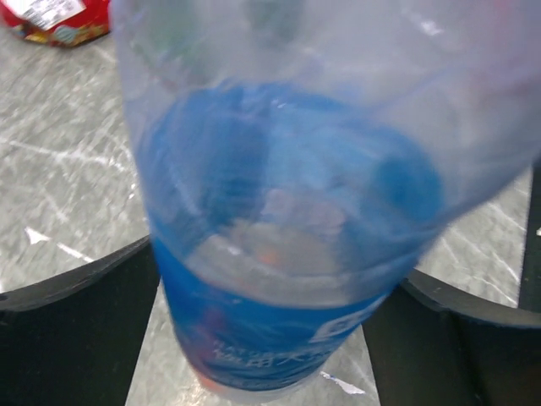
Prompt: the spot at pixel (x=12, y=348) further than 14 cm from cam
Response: no

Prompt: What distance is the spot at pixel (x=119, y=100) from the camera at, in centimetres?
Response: I'd estimate 37.0 cm.

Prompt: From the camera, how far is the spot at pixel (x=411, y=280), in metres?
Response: Around 0.100 m.

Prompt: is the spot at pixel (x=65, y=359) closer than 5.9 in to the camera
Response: yes

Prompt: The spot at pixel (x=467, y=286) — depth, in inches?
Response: About 11.4 in.

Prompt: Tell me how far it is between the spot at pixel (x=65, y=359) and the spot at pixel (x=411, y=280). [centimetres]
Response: approx 9.6 cm

